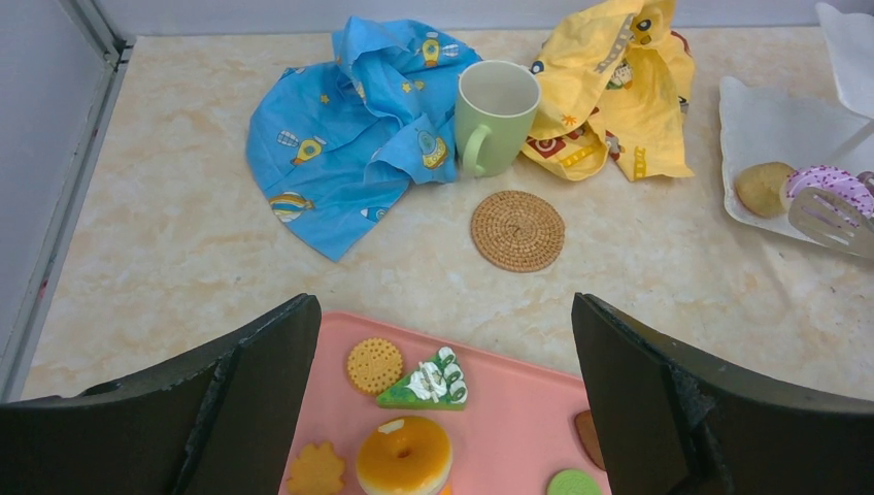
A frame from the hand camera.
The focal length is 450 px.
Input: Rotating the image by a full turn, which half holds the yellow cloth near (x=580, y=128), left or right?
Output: Right
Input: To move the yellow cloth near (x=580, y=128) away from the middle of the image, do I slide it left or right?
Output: Right
